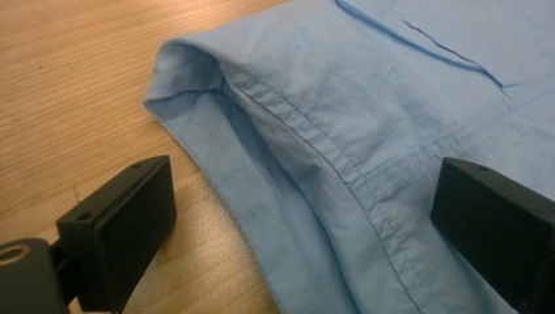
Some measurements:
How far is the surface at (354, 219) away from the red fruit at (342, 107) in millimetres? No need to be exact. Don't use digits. No red fruit in this image
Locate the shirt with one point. (365, 98)
